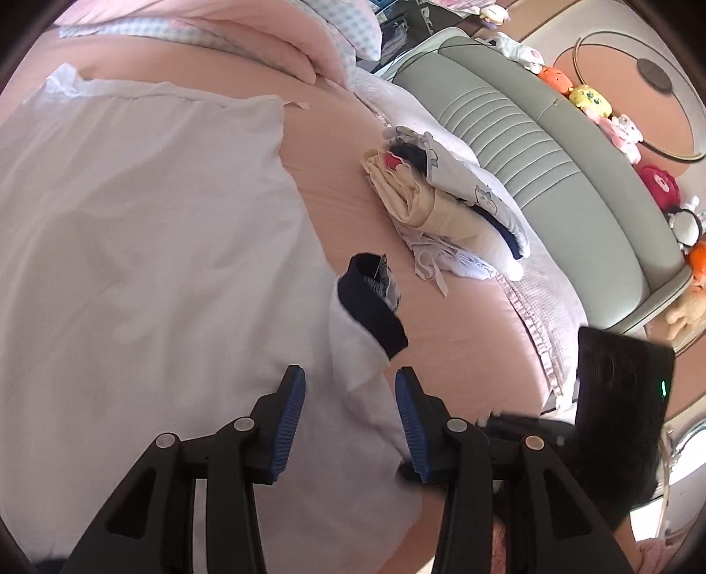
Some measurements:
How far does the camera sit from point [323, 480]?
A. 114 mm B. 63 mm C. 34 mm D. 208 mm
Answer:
A.
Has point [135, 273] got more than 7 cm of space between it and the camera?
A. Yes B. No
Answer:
A.
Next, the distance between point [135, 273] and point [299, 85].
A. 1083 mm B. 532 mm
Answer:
B.
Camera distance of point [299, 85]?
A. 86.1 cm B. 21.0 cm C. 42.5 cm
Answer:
C.
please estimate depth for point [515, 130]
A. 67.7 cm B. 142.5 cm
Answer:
A.
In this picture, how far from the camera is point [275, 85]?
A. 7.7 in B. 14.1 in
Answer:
B.
